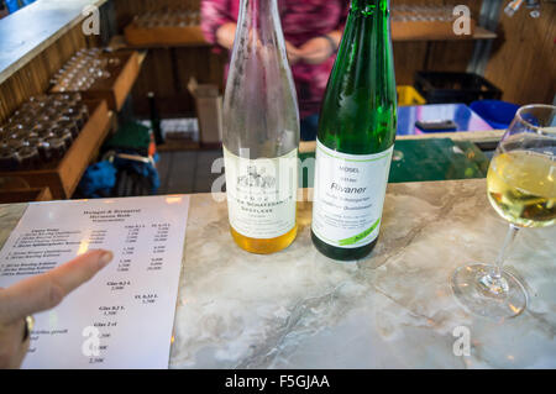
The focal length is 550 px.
Q1. If you stretched a string from the glass base seen at (488, 292) straight to the white bottle label seen at (349, 197), how long would it be?
(1) 37 centimetres (2) 17 centimetres
A1. 2

Q2. Roughly how far is the spot at (522, 197) from the spot at (178, 320) in the actual scene?
(1) 79 centimetres (2) 34 centimetres (3) 52 centimetres (4) 120 centimetres
A2. 2

Q3. What's the z-distance of the white bottle label seen at (349, 197) from the camera?
(1) 53 centimetres (2) 88 centimetres
A3. 1

Q4. Measure how far the spot at (446, 263) and the spot at (434, 162) are from each other.
(1) 20 centimetres (2) 13 centimetres (3) 46 centimetres (4) 30 centimetres
A4. 1

Q5. Pick the nearer of the spot at (434, 162) and the glass base seen at (488, 292).
(1) the spot at (434, 162) (2) the glass base seen at (488, 292)
A5. 2

Q6. what is distance of the spot at (522, 197) to the camera
(1) 51 centimetres (2) 96 centimetres
A6. 1

Q7. What's the range from the camera to the spot at (446, 263)?
(1) 146 centimetres (2) 91 centimetres (3) 57 centimetres
A7. 3

Q8. From the camera, how far is the spot at (178, 320)?
(1) 105 centimetres (2) 53 centimetres
A8. 2

